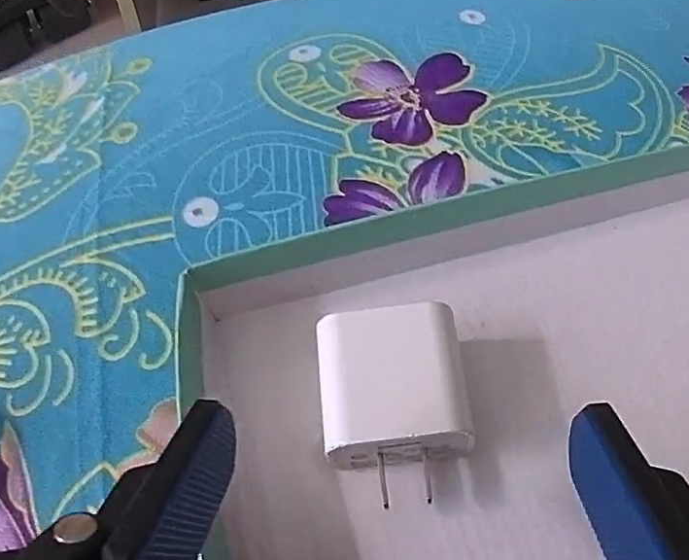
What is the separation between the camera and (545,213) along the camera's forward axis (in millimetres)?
208

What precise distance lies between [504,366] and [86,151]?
20.8 centimetres

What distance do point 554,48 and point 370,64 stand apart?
96 mm

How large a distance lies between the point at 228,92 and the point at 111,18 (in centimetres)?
100.3

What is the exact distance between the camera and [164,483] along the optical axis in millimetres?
88

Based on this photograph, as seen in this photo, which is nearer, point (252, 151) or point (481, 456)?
point (481, 456)

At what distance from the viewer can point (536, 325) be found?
0.198 meters

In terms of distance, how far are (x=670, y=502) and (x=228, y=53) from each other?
283 mm

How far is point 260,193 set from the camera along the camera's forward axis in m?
0.240

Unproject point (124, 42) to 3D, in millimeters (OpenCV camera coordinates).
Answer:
(-130, -135, 310)

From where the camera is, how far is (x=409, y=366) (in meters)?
0.167

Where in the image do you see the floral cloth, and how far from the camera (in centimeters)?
(241,111), 26.6 centimeters

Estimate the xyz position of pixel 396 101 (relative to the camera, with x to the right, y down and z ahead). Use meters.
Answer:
(0.023, -0.081, 0.263)

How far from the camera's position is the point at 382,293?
0.210m

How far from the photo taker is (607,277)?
0.205 metres

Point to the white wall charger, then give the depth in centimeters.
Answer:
(394, 388), 16.3 centimeters

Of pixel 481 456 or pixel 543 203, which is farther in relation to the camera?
pixel 543 203

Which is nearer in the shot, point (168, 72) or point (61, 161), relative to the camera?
point (61, 161)

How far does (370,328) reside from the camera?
0.174 m
